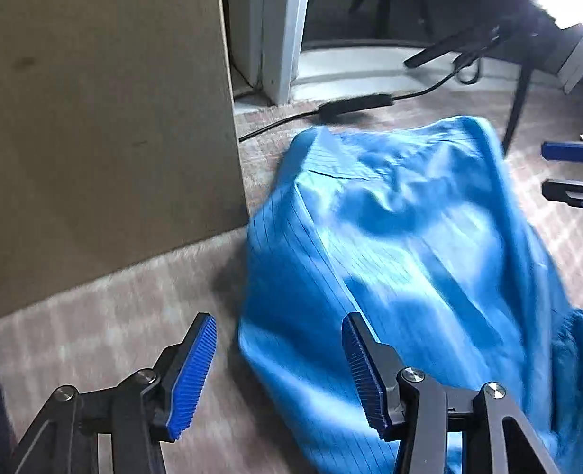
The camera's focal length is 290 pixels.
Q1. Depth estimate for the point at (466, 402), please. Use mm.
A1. Around 61 mm

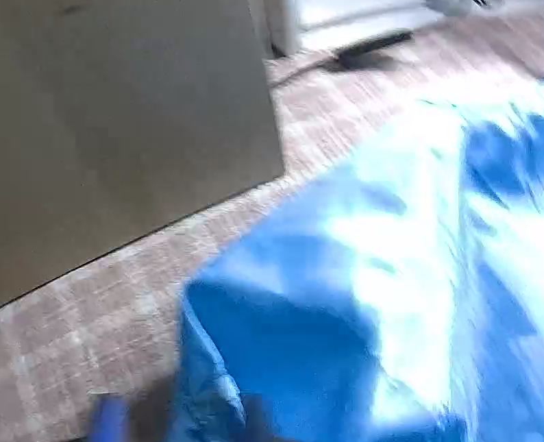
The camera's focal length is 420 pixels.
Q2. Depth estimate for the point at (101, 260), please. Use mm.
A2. Around 247 mm

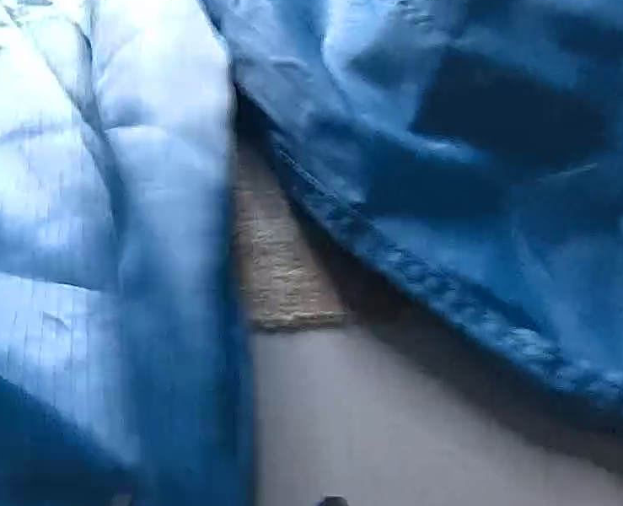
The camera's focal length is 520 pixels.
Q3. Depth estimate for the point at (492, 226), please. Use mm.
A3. Around 151 mm

